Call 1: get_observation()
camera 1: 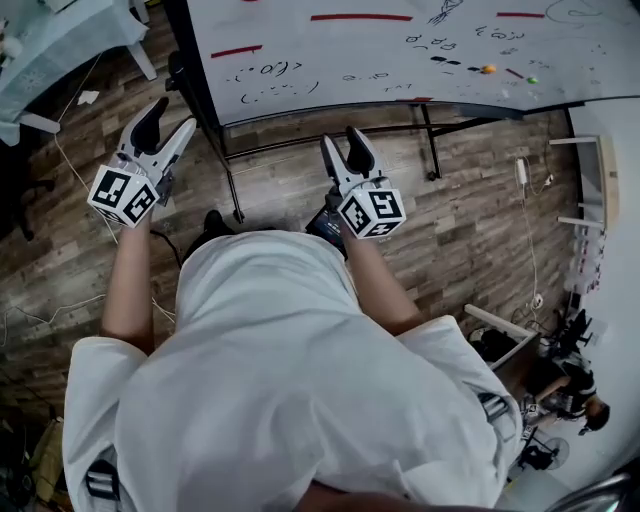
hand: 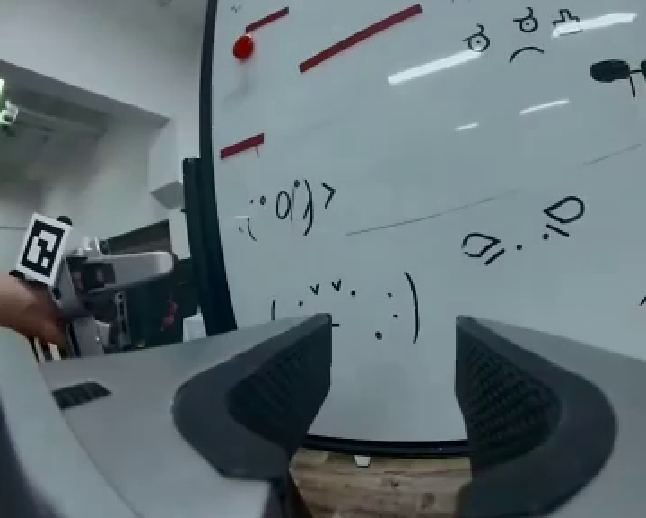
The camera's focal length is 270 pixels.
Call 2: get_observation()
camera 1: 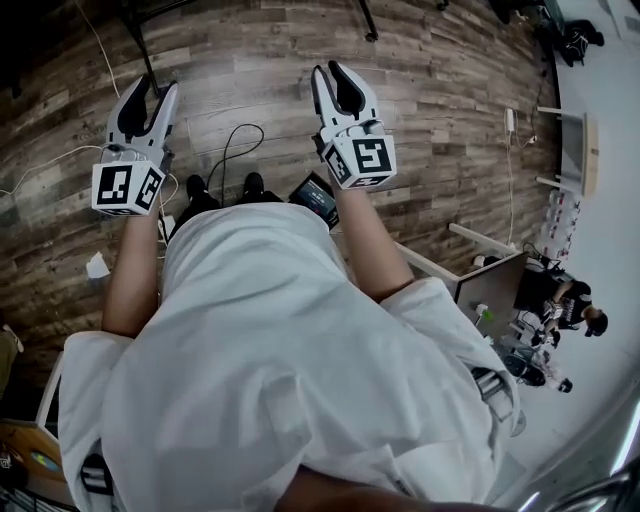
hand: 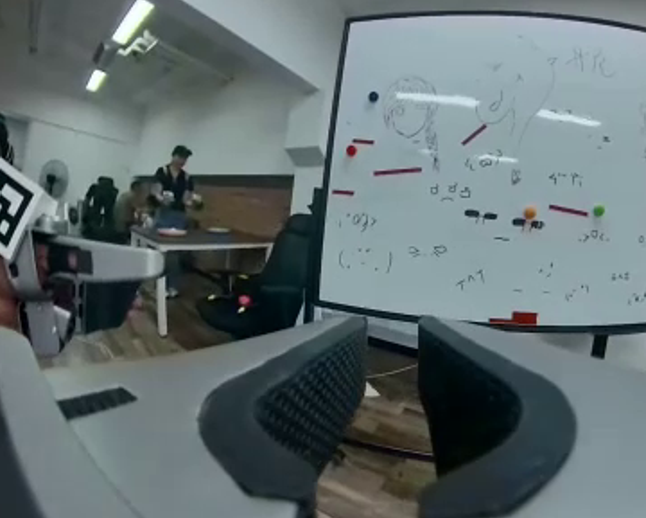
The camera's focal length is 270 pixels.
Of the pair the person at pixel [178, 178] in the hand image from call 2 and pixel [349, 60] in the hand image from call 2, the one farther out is the person at pixel [178, 178] in the hand image from call 2.
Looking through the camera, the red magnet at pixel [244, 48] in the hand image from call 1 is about 25.4 cm away.
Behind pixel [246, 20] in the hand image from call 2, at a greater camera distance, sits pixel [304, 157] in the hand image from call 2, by 93.4 cm.
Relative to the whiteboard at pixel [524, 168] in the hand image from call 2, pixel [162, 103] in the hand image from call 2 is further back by 424.0 cm.
